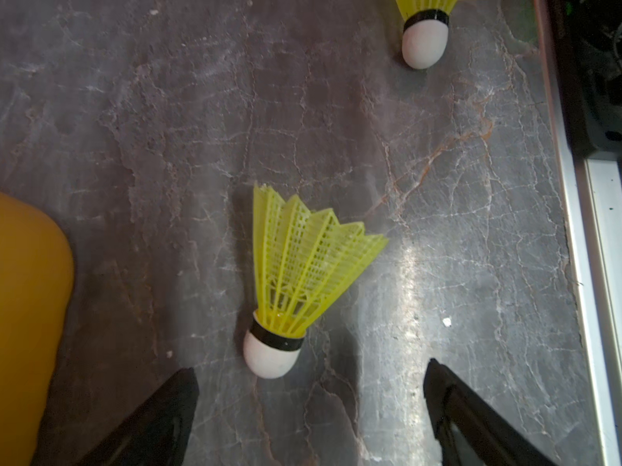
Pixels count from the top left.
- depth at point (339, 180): 158 millimetres
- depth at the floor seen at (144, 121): 160 millimetres
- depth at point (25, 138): 153 millimetres
